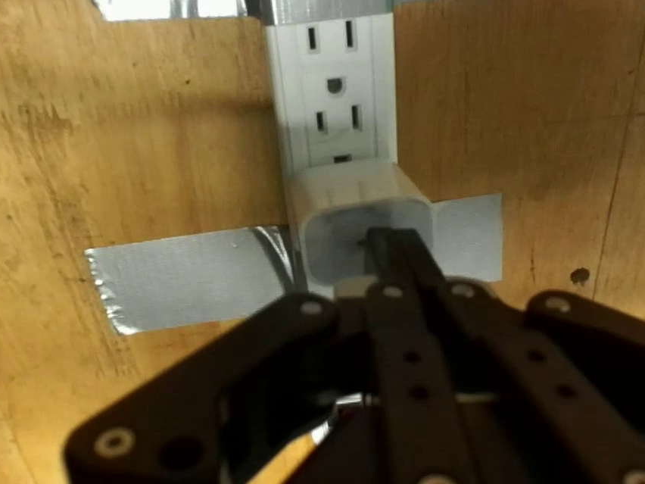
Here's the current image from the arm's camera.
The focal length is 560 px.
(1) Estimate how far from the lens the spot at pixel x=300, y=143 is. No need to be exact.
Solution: I'd say 20 centimeters.
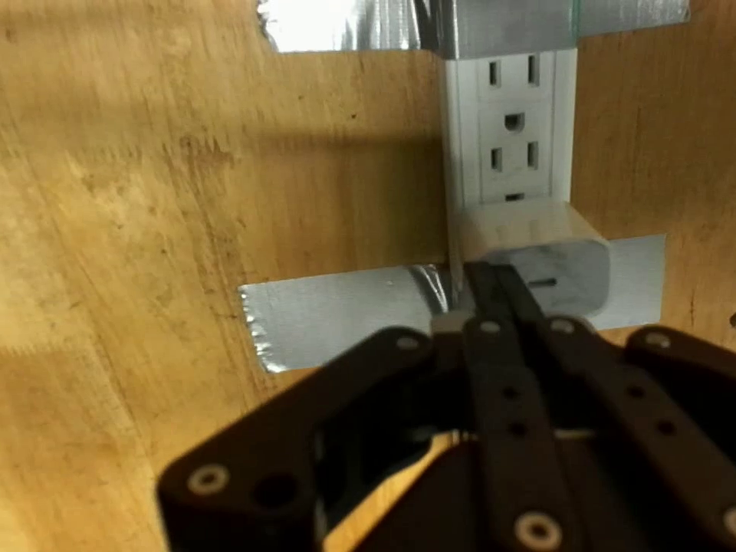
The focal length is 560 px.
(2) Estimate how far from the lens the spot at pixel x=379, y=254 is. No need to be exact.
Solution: I'd say 24 centimeters.
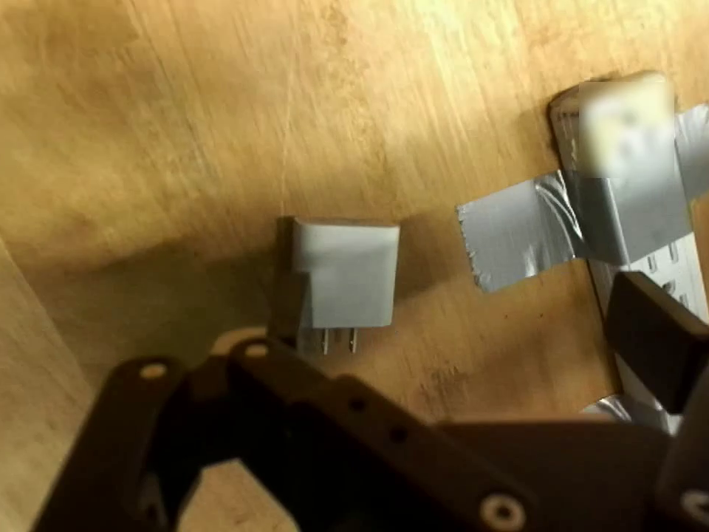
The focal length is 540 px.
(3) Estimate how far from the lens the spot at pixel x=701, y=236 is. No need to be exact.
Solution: I'd say 30 centimeters.
